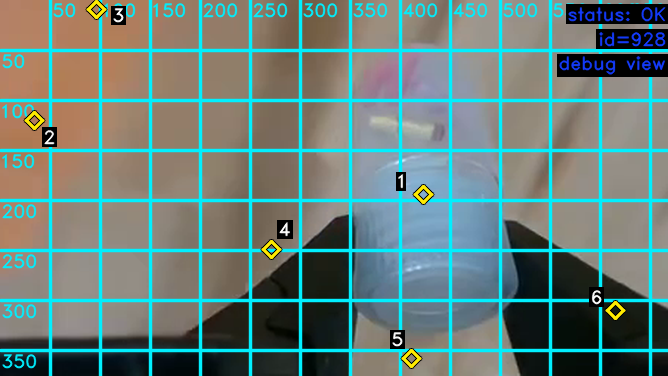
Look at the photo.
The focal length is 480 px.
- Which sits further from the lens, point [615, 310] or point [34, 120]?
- point [34, 120]
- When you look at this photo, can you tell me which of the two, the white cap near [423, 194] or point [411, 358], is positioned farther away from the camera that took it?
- point [411, 358]
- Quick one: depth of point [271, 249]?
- 29.2 centimetres
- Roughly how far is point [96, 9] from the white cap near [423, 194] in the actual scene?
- 20.7 centimetres
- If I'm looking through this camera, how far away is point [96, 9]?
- 23.3 centimetres
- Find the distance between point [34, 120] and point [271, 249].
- 13.6 centimetres
